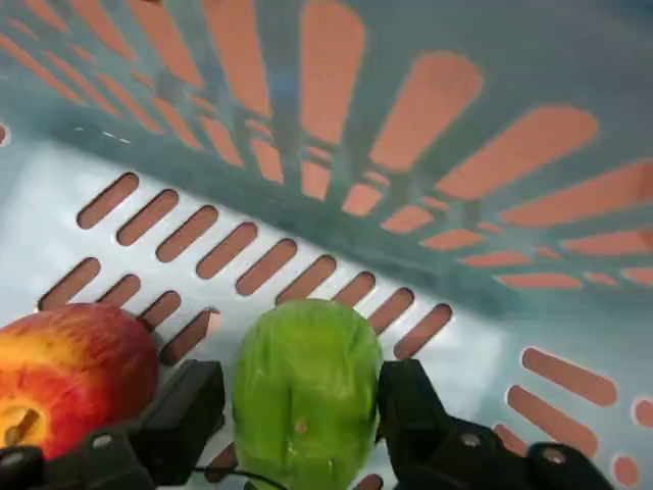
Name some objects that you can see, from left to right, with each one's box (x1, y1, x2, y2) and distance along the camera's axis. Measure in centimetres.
- red yellow apple: [0, 303, 158, 458], 13.9 cm
- light blue plastic basket: [0, 0, 653, 488], 9.3 cm

